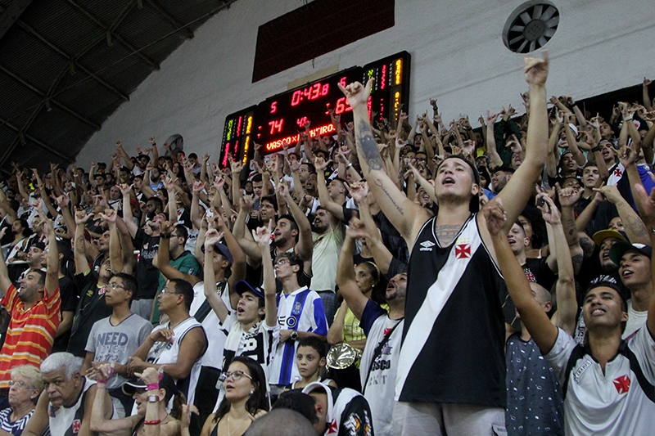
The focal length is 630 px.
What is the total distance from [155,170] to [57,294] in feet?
15.3

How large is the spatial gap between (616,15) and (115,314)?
7250 mm

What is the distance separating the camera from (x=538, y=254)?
187 inches

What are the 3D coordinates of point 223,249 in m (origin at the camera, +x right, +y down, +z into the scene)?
(-0.96, 0.30, 5.83)

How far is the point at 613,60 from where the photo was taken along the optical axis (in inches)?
316

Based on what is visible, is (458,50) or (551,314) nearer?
(551,314)

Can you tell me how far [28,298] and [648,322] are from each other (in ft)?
15.7

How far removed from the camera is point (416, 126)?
8.44 meters

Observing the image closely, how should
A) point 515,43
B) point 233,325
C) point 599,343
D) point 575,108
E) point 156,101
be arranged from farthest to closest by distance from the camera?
point 156,101, point 515,43, point 575,108, point 233,325, point 599,343

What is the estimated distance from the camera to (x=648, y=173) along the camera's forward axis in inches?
202

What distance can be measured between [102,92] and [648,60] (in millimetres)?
11830

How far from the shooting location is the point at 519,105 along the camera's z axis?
8516 mm

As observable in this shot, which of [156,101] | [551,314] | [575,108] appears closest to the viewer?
[551,314]

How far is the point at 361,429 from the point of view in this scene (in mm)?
3021

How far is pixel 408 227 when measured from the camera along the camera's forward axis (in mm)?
2559

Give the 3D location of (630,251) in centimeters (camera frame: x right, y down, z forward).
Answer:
(167, 18, 347)

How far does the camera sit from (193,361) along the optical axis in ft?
14.4

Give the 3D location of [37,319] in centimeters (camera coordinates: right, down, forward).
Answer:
(-243, 85, 528)

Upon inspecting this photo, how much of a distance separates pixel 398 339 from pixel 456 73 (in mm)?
6915

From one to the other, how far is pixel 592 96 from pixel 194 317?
5.76m

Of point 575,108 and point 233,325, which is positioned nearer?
point 233,325

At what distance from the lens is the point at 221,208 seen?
22.8 feet

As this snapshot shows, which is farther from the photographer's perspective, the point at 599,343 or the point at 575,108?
the point at 575,108
